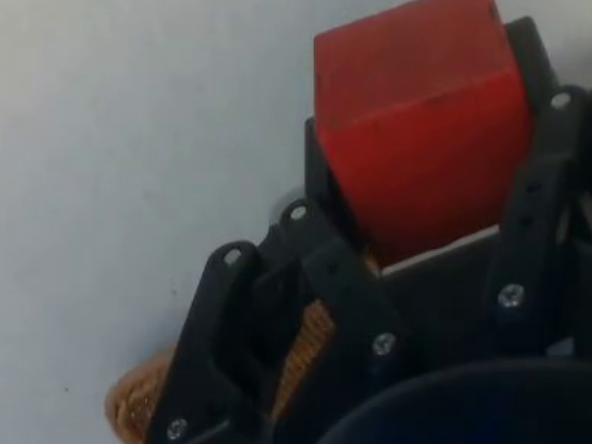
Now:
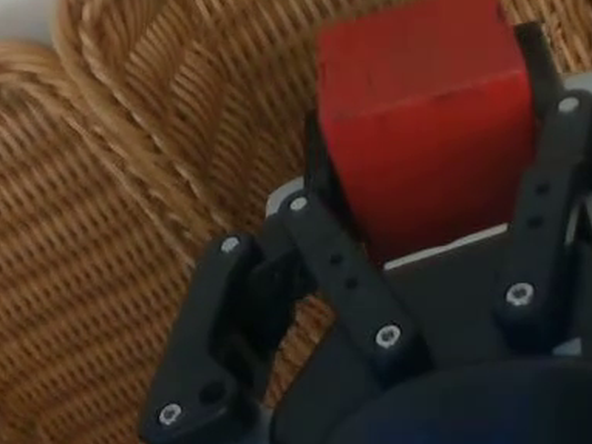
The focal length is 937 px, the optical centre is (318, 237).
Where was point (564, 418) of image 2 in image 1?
on the gripper
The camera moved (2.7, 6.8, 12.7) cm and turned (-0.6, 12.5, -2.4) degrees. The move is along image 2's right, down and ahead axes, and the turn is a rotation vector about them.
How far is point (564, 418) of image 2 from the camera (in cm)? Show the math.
In image 1: it moves with the camera, so can't triangulate
Depth ≈ 11.4 cm
